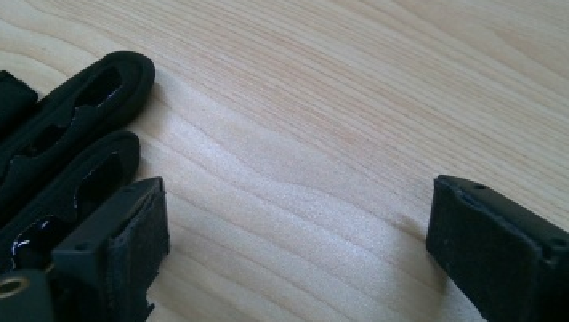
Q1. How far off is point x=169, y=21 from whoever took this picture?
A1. 0.153m

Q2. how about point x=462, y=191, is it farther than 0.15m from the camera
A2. no

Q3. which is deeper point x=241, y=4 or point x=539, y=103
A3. point x=241, y=4

